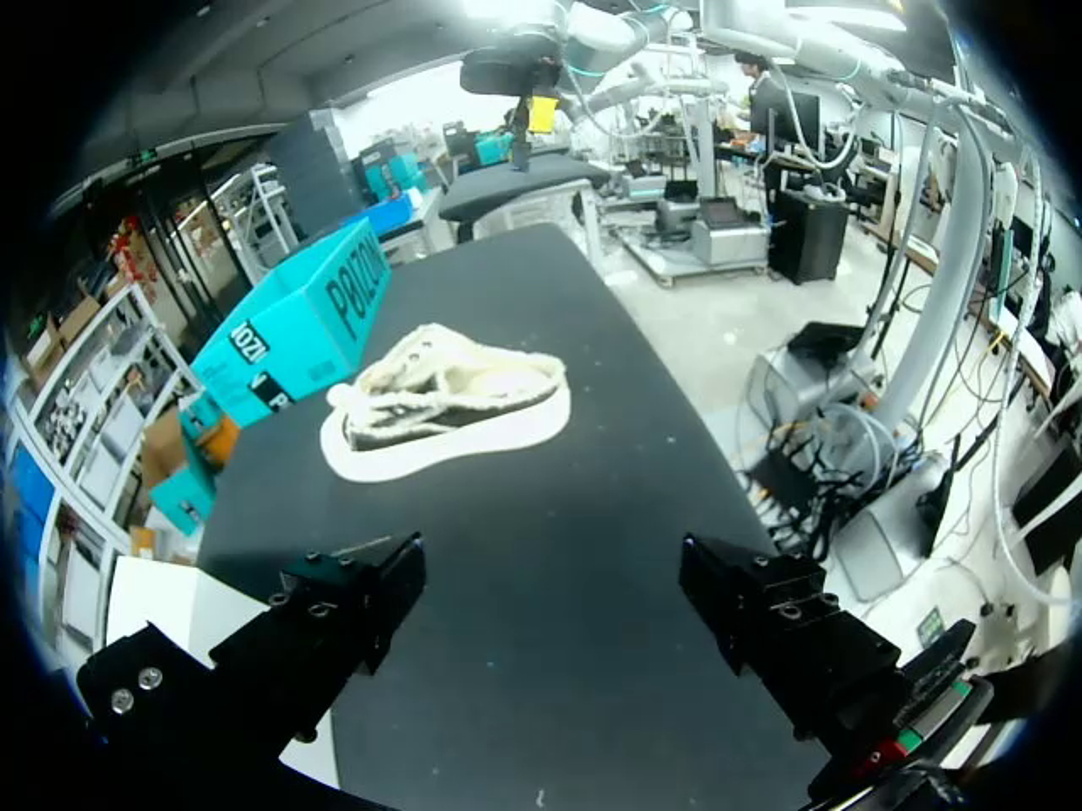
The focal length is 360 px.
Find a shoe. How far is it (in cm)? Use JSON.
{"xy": [445, 397], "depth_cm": 26.2}
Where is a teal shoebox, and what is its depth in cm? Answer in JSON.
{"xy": [295, 337], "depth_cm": 39.4}
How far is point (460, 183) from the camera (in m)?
1.617
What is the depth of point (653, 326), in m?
1.590
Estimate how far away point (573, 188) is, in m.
1.203
